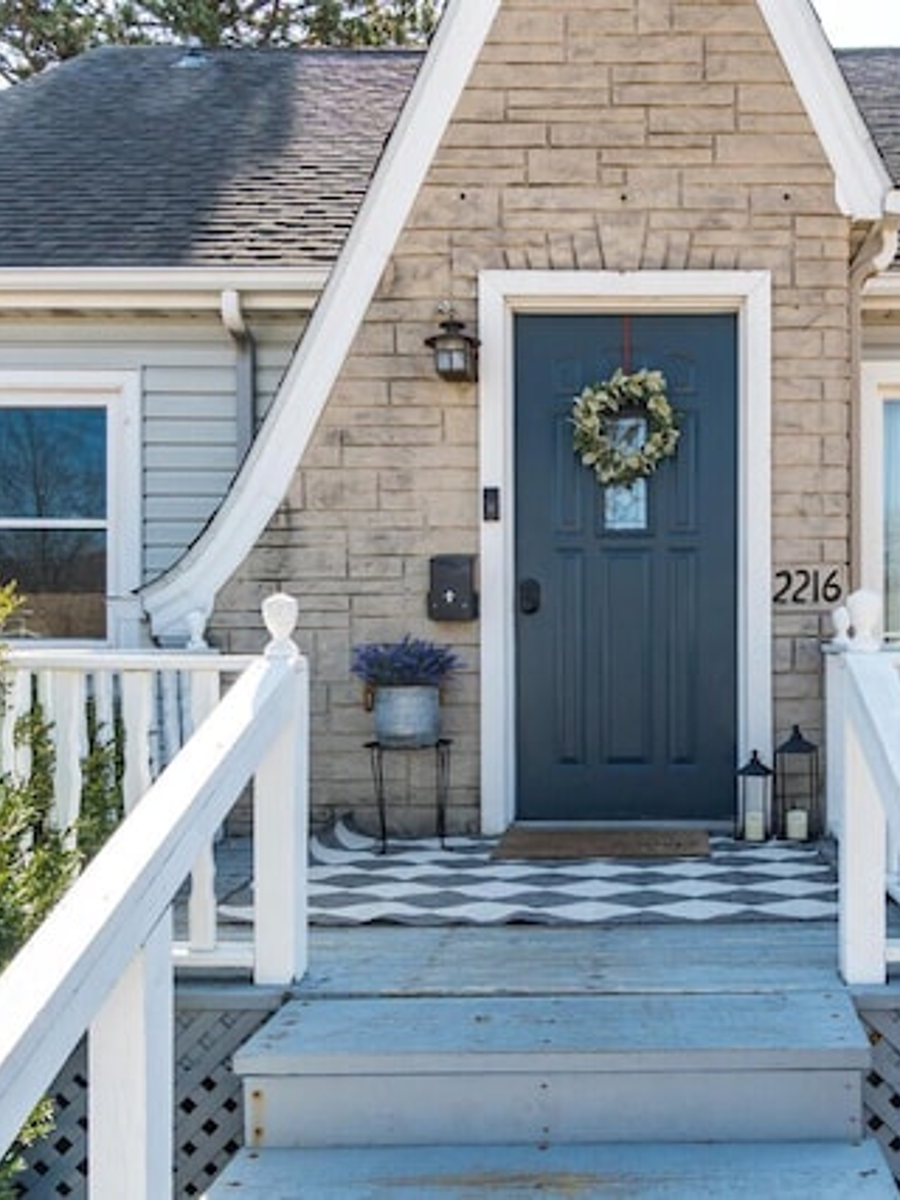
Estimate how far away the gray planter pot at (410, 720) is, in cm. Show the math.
Endpoints: (371, 715), (440, 715)
True size ≈ 28.1 cm
Apparent size = 440 - 371 = 69 px
Focal length ≈ 1170 px
Depth = focal length · true size / apparent size = 1170 · 28.1 / 69 = 476.5 cm
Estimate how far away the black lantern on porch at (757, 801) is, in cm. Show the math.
Endpoints: (755, 750), (755, 843)
True size ≈ 38.1 cm
Apparent size = 843 - 750 = 93 px
Depth = focal length · true size / apparent size = 1170 · 38.1 / 93 = 479.3 cm
